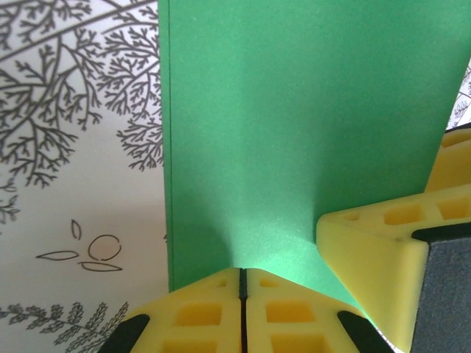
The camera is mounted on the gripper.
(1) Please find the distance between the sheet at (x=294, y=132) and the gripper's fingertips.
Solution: 51 mm
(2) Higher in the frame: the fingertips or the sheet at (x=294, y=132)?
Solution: the sheet at (x=294, y=132)
